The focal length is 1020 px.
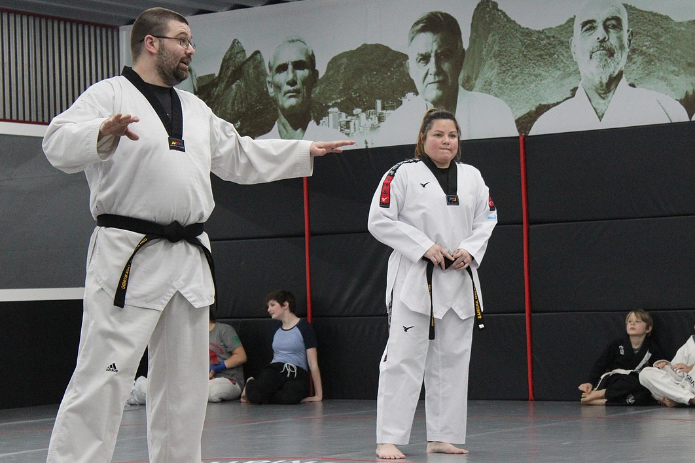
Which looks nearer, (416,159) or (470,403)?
(416,159)

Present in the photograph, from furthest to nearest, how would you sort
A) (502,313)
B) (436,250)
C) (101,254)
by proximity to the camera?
1. (502,313)
2. (436,250)
3. (101,254)

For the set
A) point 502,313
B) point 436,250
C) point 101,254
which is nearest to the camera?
point 101,254

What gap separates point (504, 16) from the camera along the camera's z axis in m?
8.83

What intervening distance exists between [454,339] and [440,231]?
0.54 metres

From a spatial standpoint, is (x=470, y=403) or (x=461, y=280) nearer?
(x=461, y=280)

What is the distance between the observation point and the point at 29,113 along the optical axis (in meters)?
9.80

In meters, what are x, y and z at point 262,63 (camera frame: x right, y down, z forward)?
(-0.83, -1.63, 9.91)

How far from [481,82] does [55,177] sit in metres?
4.09

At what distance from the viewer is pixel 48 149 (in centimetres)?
308

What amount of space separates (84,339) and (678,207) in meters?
5.86

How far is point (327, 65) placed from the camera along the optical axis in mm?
9598

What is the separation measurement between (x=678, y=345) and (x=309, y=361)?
3.05 metres

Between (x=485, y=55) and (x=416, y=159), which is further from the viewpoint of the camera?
(x=485, y=55)

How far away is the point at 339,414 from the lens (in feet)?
24.9

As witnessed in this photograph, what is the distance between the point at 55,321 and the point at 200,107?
6.89 m

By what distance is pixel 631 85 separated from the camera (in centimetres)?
832

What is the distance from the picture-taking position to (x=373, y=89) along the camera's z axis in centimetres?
937

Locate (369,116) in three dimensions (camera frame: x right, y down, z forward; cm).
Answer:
(20, -106, 940)

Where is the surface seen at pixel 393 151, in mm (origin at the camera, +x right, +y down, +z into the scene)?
(399, -693, 8851)

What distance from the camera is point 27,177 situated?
9.42 m

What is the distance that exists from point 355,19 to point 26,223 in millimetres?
3573

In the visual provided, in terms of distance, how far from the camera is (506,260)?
849 cm
